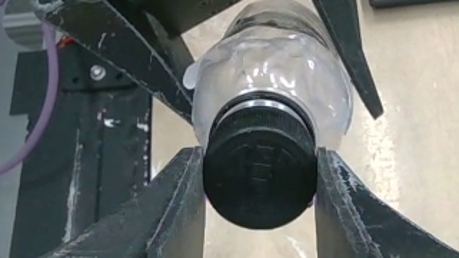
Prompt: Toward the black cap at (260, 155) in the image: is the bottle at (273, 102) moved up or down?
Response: down

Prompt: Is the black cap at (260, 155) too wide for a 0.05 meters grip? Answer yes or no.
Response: no

